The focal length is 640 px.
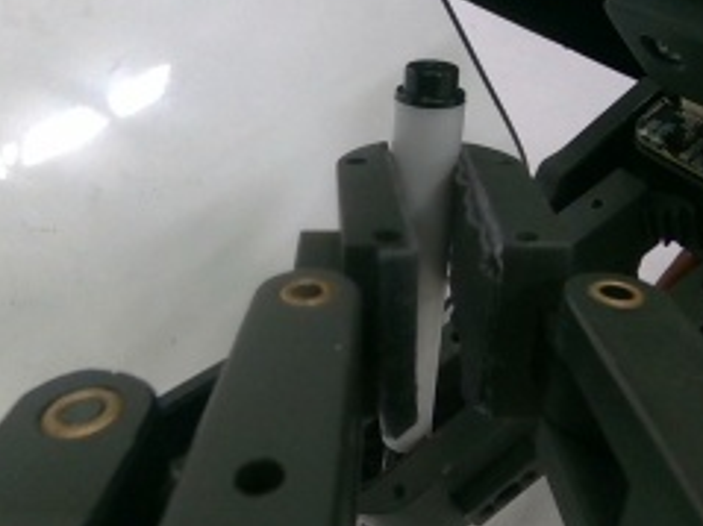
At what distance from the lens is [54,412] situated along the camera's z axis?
6.5cm

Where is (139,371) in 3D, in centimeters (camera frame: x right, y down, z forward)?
(-5.6, 2.9, 17.2)

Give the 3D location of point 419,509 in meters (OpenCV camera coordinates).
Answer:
(0.014, 0.051, 0.131)

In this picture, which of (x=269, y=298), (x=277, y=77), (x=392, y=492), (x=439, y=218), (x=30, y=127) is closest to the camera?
(x=269, y=298)

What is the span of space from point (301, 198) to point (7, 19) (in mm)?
94

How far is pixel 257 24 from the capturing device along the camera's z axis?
8.29 inches

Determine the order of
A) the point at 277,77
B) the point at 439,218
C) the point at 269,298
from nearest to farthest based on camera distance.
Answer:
the point at 269,298 < the point at 439,218 < the point at 277,77

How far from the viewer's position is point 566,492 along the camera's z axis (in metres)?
0.079

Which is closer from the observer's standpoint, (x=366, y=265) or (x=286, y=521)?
(x=286, y=521)

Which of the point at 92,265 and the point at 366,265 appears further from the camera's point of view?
the point at 92,265

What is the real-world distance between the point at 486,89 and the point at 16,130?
19.3 centimetres

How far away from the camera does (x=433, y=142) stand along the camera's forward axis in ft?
0.343

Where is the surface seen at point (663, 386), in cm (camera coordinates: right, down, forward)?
(3.2, 1.3, 6.3)

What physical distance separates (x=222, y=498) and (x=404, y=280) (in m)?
0.042

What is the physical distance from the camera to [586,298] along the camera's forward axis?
0.079 m

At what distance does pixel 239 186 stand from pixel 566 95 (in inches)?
11.82

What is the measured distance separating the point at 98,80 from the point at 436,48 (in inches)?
5.63

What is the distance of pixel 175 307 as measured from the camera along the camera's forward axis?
181mm

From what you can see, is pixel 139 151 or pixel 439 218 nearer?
pixel 439 218

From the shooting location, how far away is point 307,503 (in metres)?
0.053

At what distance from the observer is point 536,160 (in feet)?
1.209

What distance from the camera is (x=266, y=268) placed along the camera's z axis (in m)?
0.200

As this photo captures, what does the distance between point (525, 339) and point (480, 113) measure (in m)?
0.208
